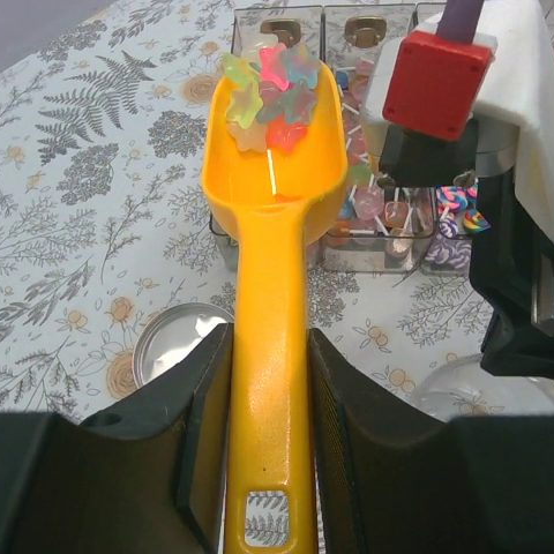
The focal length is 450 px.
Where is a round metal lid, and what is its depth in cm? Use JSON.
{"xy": [178, 329], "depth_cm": 35.3}
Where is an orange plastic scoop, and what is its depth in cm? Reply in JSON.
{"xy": [272, 225], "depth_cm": 15.3}
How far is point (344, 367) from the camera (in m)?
0.105
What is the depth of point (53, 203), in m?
0.410
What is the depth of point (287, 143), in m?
0.205
